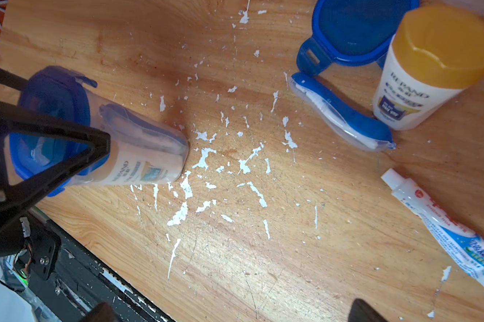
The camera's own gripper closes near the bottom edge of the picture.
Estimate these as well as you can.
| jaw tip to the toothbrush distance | 185 millimeters |
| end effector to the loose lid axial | 200 millimeters |
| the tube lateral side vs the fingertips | right |
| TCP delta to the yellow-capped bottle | right by 89 millimeters, up by 80 millimeters, forward by 60 millimeters |
